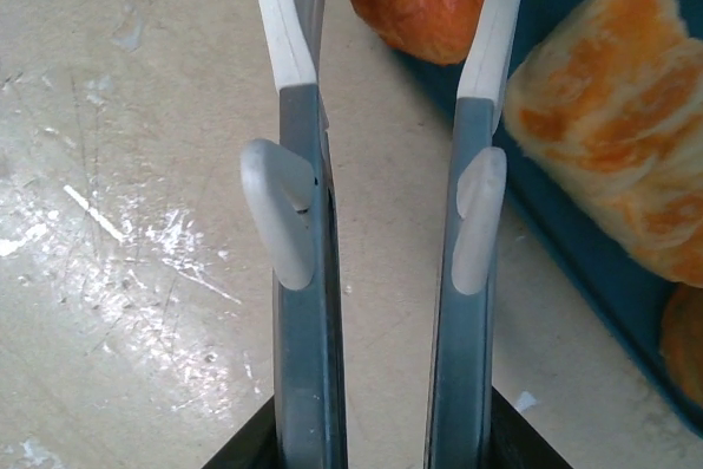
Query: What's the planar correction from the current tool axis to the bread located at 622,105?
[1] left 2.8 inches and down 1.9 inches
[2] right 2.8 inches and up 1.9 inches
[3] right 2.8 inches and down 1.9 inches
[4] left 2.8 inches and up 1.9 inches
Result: [2] right 2.8 inches and up 1.9 inches
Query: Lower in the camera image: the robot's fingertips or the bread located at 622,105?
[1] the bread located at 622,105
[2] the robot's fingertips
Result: [2] the robot's fingertips
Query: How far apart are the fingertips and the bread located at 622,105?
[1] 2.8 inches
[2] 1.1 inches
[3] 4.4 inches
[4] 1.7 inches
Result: [3] 4.4 inches
